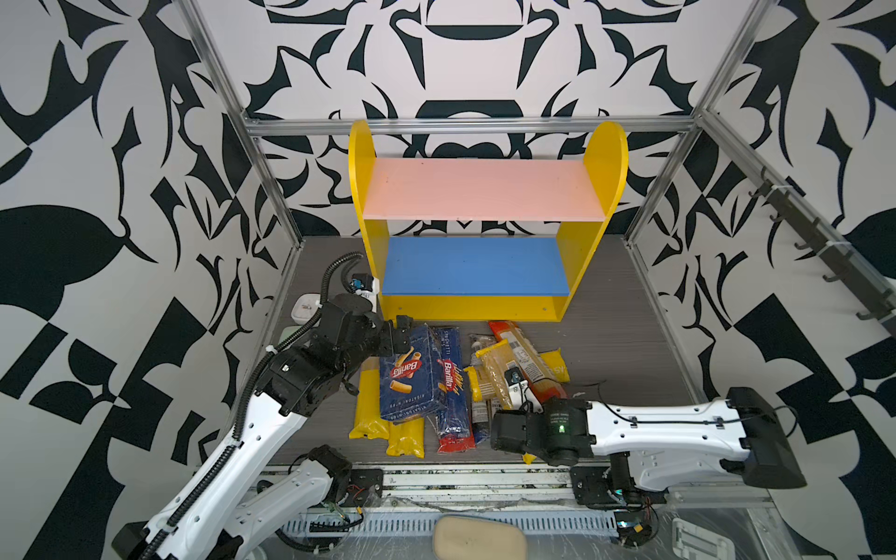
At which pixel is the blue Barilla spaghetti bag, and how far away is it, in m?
(451, 422), 0.782 m
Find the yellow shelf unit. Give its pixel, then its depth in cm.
(483, 240), 126.7 cm
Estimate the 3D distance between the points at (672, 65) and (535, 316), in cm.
70.8
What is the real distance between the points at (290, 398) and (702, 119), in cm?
111.4
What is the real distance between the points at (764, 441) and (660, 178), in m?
0.87
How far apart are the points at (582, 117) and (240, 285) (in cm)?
103.1
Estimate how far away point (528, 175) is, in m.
0.79
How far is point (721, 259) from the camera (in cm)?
87.3
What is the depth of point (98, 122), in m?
0.56
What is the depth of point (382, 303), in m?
0.95
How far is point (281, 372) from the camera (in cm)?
45.7
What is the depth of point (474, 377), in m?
0.85
